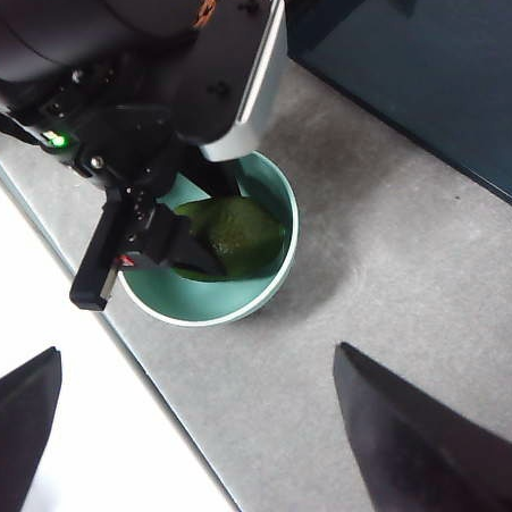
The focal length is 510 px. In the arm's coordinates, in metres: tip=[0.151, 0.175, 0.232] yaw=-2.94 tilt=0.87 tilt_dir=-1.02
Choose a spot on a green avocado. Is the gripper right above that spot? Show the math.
Green avocado: pixel (232, 225)
Going straight down, the gripper lands at: (330, 429)
Offset right in the picture ≈ -0.036 m
Offset up in the picture ≈ 0.109 m
Picture right, in the arm's axes = (cos(yaw), sin(yaw)) = (cos(-2.94), sin(-2.94)) = (-0.980, -0.200)
Picture up, in the arm's axes = (-sin(yaw), cos(yaw)) = (0.200, -0.980)
Move = offset right * picture right + offset up * picture up = -0.036 * (-0.980, -0.200) + 0.109 * (0.200, -0.980) = (0.057, -0.100) m
Goal = tip + move = (0.151, 0.175) + (0.057, -0.100) = (0.208, 0.075) m
Length of the move = sqrt(0.057^2 + (-0.100)^2) = 0.115 m
Lined up (within 0.02 m)? 0.115 >= 0.02, so no
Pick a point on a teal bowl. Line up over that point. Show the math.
Teal bowl: pixel (179, 301)
Going straight down, the gripper lands at: (330, 429)
Offset right in the picture ≈ -0.085 m
Offset up in the picture ≈ 0.078 m
Picture right, in the arm's axes = (cos(yaw), sin(yaw)) = (cos(-2.94), sin(-2.94)) = (-0.980, -0.200)
Picture up, in the arm's axes = (-sin(yaw), cos(yaw)) = (0.200, -0.980)
Move = offset right * picture right + offset up * picture up = -0.085 * (-0.980, -0.200) + 0.078 * (0.200, -0.980) = (0.099, -0.059) m
Goal = tip + move = (0.151, 0.175) + (0.099, -0.059) = (0.250, 0.116) m
Length of the move = sqrt(0.099^2 + (-0.059)^2) = 0.115 m
Lined up to begin with (within 0.02 m)? 0.115 >= 0.02, so no
